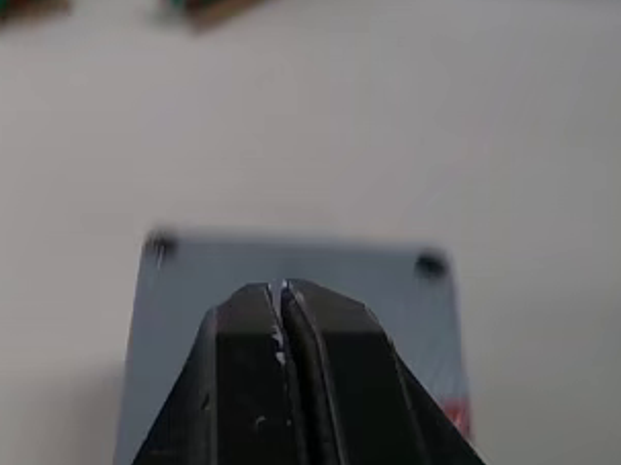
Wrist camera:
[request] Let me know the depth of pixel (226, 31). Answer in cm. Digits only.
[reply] 31.2
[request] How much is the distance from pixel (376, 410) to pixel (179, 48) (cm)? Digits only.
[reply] 25.7
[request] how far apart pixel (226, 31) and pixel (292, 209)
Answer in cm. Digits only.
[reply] 8.8
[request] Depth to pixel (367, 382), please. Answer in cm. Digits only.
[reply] 7.0
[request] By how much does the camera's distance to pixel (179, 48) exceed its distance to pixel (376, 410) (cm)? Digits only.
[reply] 23.7
